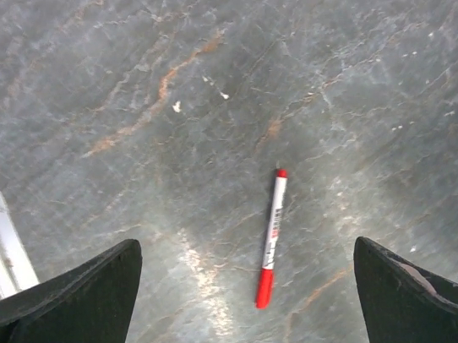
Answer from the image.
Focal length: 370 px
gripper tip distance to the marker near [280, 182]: 22.0 cm
